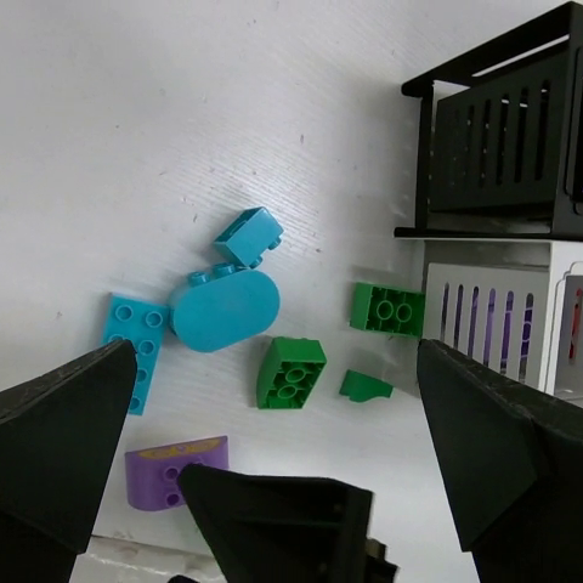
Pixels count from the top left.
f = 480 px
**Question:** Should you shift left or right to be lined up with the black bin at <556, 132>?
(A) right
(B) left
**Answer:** (A) right

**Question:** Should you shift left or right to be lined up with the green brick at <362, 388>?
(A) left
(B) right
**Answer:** (B) right

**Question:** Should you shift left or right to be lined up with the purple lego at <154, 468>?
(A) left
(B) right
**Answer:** (A) left

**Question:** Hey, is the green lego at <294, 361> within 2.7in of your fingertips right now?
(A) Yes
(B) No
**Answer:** (B) No

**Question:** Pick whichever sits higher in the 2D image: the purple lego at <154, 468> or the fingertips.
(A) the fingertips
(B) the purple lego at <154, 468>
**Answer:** (A) the fingertips

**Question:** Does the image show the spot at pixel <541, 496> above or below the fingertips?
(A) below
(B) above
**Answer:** (A) below

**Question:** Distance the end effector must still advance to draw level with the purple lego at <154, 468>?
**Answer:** 1.6cm.

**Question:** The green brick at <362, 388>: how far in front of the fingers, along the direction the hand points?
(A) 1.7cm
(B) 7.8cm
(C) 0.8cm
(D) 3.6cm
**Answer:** (B) 7.8cm

